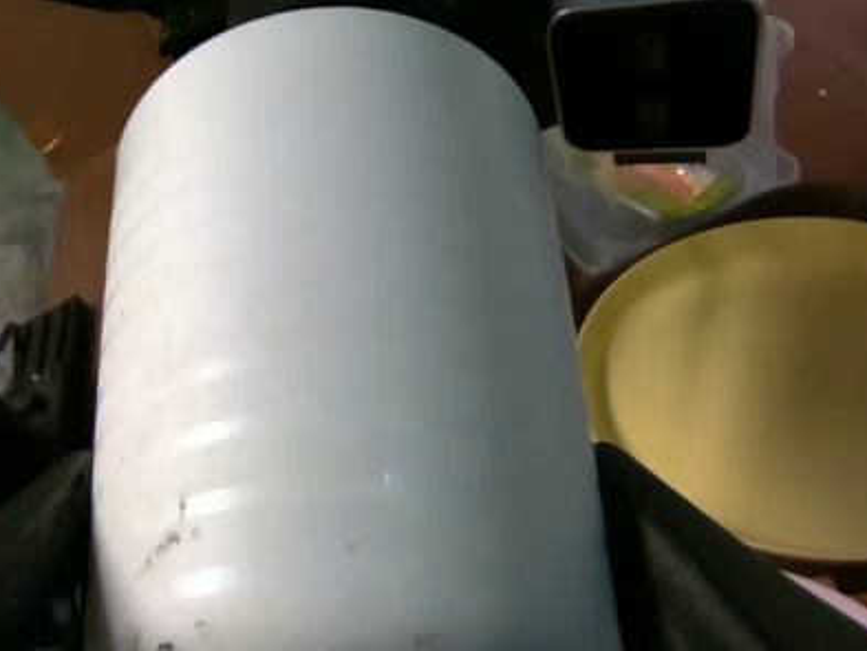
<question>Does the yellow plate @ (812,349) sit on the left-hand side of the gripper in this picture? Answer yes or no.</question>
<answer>No</answer>
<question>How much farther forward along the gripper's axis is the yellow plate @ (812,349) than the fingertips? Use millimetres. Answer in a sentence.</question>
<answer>The gripper's remaining advance to be level with the yellow plate @ (812,349) is 213 millimetres.</answer>
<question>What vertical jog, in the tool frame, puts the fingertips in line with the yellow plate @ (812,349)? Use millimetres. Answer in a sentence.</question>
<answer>The up/down offset of the yellow plate @ (812,349) from the tool axis, in the tool frame, is 109 millimetres down.</answer>
